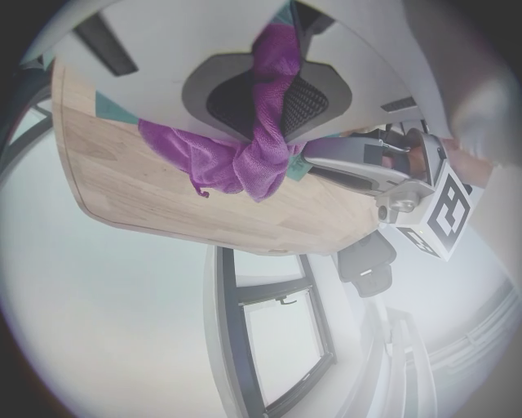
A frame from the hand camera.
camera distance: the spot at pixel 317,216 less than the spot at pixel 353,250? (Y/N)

Y.

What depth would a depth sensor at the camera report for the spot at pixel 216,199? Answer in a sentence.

Judging by eye, the spot at pixel 216,199 is 8.4 inches from the camera.

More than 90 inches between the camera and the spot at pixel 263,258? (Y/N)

N.

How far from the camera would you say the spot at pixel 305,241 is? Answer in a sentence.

From where the picture was taken, the spot at pixel 305,241 is about 19.3 inches away.

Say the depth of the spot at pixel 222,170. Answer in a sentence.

In this image, the depth of the spot at pixel 222,170 is roughly 4.3 inches.

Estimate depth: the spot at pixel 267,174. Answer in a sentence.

The depth of the spot at pixel 267,174 is 4.0 inches.

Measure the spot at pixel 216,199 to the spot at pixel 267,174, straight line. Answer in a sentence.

The estimated distance from the spot at pixel 267,174 to the spot at pixel 216,199 is 5.6 inches.

